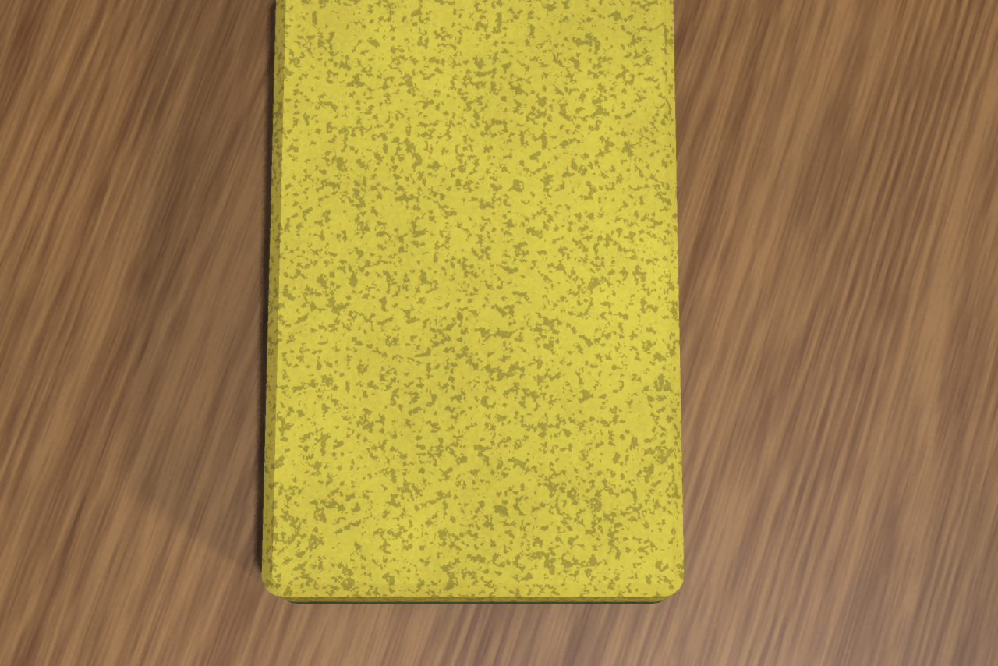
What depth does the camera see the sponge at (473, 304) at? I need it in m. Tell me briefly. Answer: Estimated at 0.316 meters.
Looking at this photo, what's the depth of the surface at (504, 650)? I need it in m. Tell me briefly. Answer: Estimated at 0.331 meters.
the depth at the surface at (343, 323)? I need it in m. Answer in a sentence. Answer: It's 0.316 meters away.
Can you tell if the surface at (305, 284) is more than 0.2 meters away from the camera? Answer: Yes.
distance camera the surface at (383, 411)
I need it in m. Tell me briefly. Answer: 0.313 meters or so.
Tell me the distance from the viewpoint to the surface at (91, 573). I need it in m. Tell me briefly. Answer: Roughly 0.334 meters from the viewpoint.
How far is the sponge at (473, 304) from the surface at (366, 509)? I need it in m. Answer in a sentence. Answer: My estimate is 0.039 meters.
